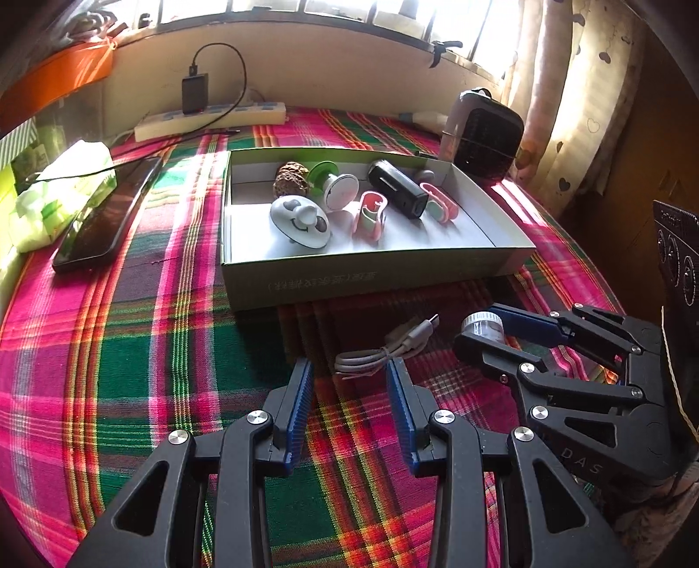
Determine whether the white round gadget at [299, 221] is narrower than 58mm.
Yes.
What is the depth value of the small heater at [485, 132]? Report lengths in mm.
276
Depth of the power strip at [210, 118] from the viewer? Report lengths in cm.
30.2
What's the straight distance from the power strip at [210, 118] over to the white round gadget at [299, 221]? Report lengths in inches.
12.5
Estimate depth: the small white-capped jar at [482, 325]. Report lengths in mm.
140
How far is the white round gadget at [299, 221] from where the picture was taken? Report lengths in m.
0.165
